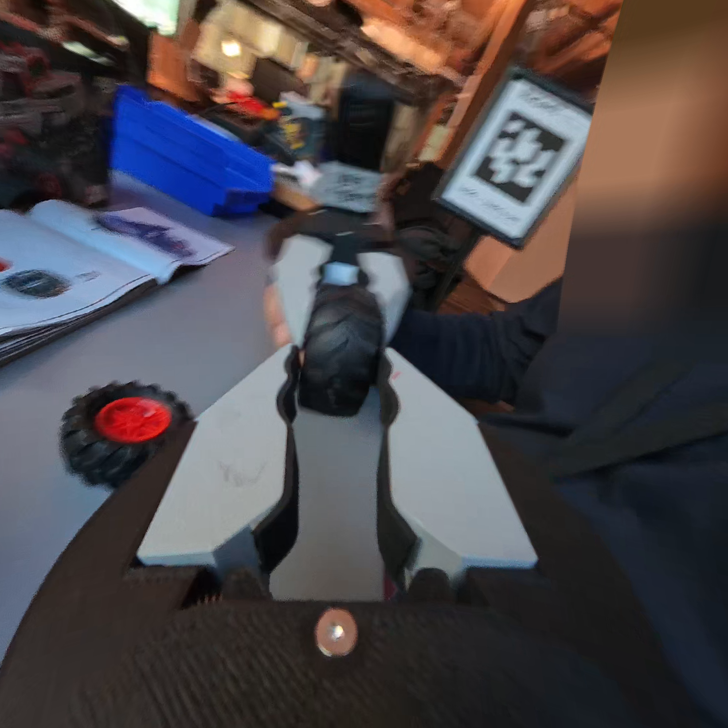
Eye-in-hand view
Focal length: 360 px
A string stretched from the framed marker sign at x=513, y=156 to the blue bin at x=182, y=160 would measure 711mm.
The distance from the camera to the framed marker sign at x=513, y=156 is 867mm.
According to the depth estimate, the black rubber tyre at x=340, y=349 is 123mm from the camera.
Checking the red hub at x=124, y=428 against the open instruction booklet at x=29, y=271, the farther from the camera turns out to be the open instruction booklet.
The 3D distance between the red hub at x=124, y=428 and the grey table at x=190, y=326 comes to 153mm.
